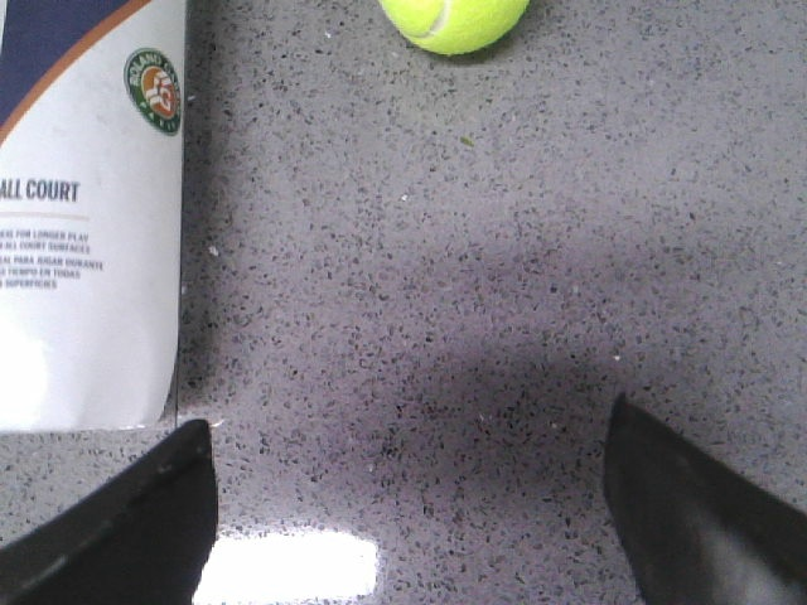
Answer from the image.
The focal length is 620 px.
(1) Would the hand remain short of the ball following a 290 millimetres forward move along its axis? Yes or no?
Solution: No.
(2) Which way should the end effector shift to line up with the ball, left or right? Reply in plain English.
Solution: The ball? right.
